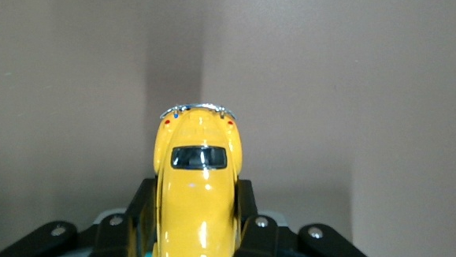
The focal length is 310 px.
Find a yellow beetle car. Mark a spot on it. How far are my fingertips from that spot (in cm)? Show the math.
Where the fingertips would meet: at (198, 197), depth ≈ 16.4 cm
Yellow beetle car: at (198, 155), depth ≈ 14.3 cm
Ahead = object depth − fingertip depth = 14.3 − 16.4 = -2.1 cm
Right of the fingertips ≈ 0.1 cm
Down from the fingertips ≈ -2.7 cm
Straight-line distance = √(ahead² + right² + down²) = √((-2.1)² + 0.1² + (-2.7)²) = 3.4 cm
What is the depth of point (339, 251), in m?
0.098
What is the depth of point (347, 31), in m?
0.274
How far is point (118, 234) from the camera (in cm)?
10.9
